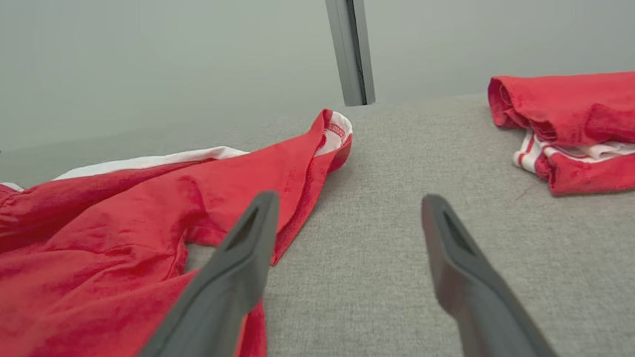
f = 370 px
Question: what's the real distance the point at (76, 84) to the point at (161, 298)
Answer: ~84.0 centimeters.

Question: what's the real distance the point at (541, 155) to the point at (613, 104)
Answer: ~5.8 centimeters.

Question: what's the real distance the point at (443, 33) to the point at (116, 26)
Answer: ~62.9 centimeters.

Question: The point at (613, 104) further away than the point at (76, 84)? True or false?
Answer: False.

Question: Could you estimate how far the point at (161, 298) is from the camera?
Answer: ~19.3 centimeters.

